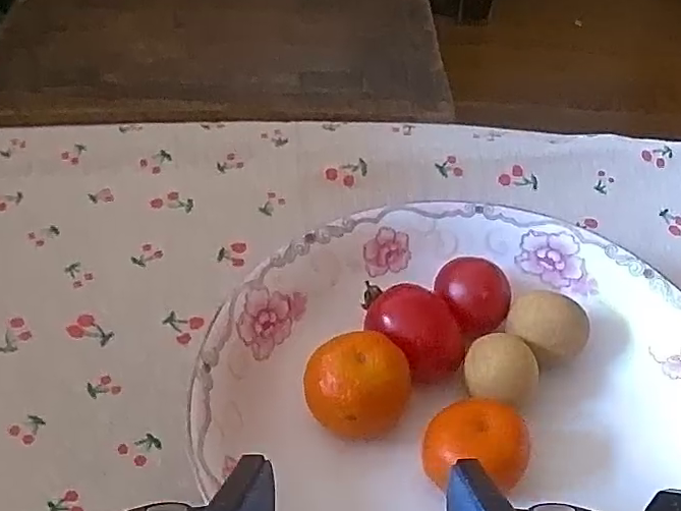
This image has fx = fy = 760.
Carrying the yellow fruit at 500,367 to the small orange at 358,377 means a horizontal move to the left in the frame.
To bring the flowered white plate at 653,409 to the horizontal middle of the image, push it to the left.
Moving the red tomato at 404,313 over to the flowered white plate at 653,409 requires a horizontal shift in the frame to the right.
